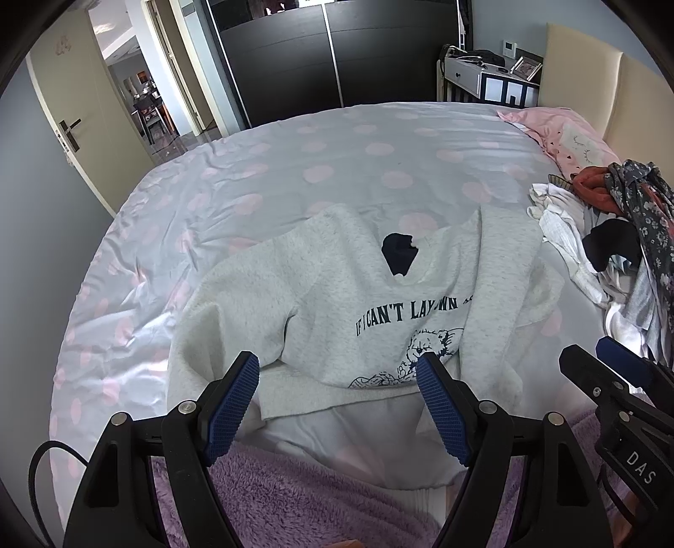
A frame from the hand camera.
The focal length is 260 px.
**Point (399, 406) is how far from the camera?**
Estimated at 30.5 cm.

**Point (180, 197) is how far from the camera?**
Estimated at 66.4 cm.

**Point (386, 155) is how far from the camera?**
Estimated at 59.3 cm.

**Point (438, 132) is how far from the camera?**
Estimated at 64.2 cm.

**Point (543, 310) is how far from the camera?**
Estimated at 26.8 cm.

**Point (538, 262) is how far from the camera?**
Estimated at 31.4 cm.

